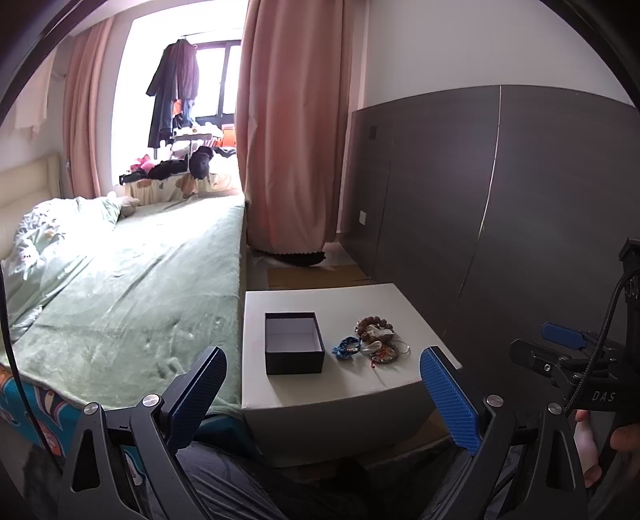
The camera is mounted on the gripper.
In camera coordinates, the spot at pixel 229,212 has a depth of 135.6 cm.
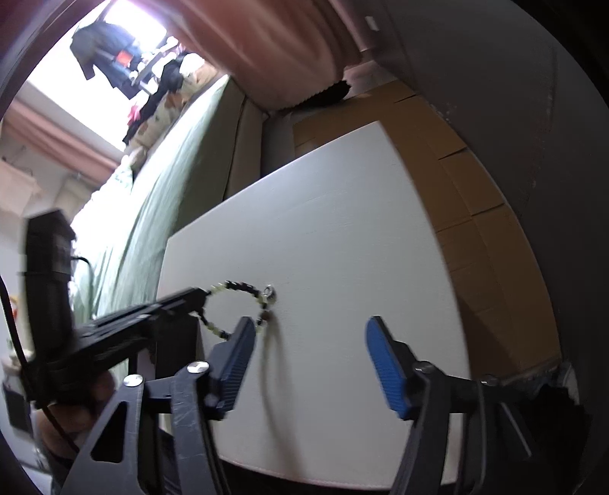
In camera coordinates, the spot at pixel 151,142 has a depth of 144.7 cm.
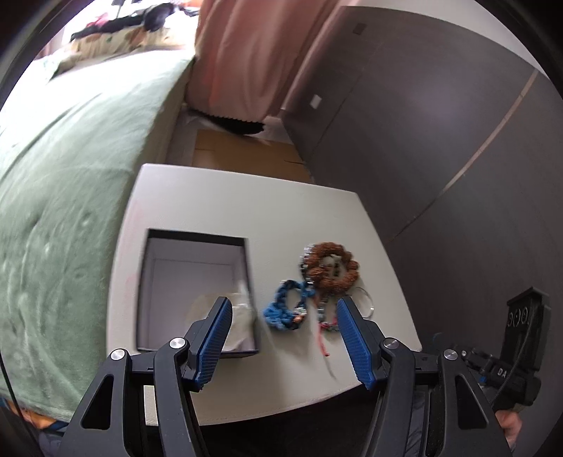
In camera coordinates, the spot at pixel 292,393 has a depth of 19.5 cm.
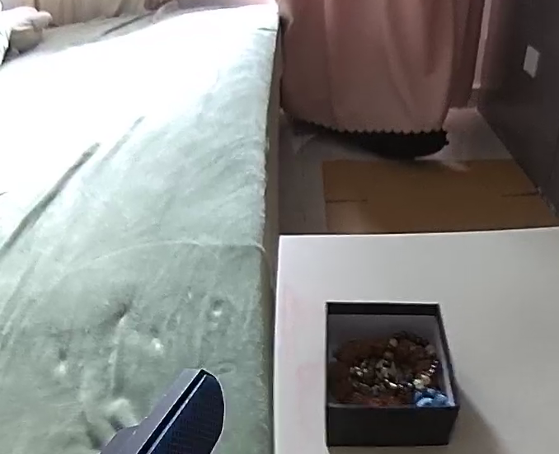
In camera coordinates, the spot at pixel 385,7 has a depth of 147.0 cm.
